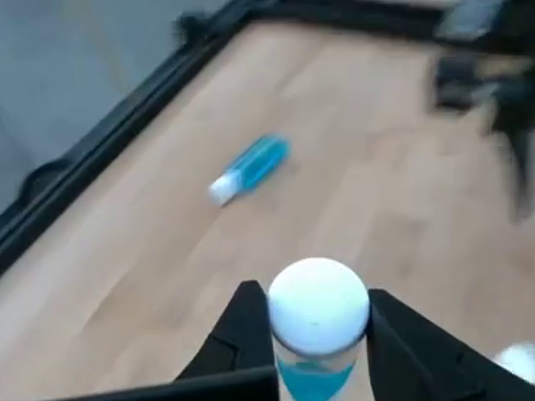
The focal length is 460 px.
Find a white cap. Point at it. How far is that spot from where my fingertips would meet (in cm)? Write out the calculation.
Where the fingertips would meet: at (342, 305), depth ≈ 11.0 cm
White cap: at (225, 186), depth ≈ 45.3 cm
Forward = object depth - fingertip depth = 45.3 - 11.0 = 34.3 cm
Right of the fingertips ≈ -8.3 cm
Down from the fingertips ≈ -5.6 cm
Straight-line distance = √(forward² + right² + down²) = √(34.3² + (-8.3)² + (-5.6)²) = 35.7 cm
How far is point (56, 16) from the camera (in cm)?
280.6
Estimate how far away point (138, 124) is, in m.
0.550
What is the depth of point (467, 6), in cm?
60.7
